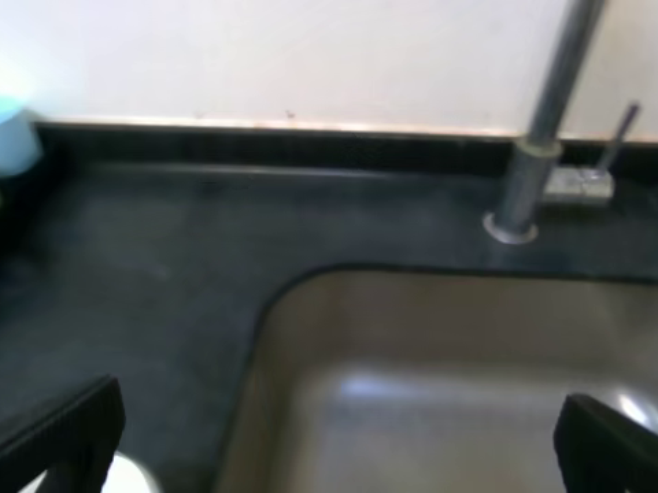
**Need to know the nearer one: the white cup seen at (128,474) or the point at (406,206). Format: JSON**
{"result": "white cup seen at (128,474)"}

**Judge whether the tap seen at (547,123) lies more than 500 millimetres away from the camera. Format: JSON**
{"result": false}

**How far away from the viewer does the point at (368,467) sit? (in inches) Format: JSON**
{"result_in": 15}

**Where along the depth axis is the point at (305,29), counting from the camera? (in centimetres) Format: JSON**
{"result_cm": 41}

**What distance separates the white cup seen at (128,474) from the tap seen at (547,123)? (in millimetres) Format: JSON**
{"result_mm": 386}

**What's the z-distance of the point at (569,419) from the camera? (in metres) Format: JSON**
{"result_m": 0.09}

